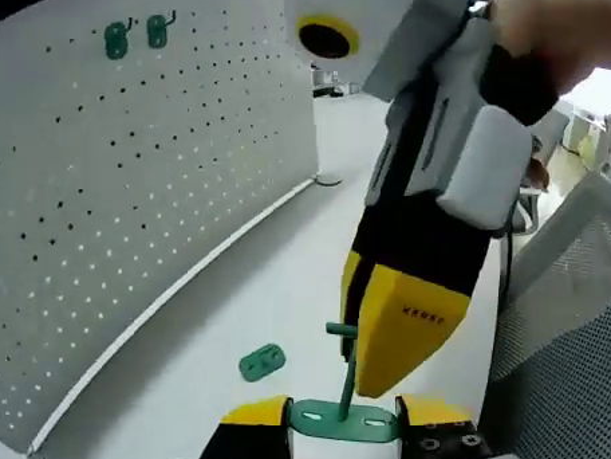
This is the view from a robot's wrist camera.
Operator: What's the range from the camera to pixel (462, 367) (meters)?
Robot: Around 0.201 m
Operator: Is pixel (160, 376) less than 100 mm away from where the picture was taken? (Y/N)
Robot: N
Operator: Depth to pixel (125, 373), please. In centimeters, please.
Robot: Around 24.4 cm
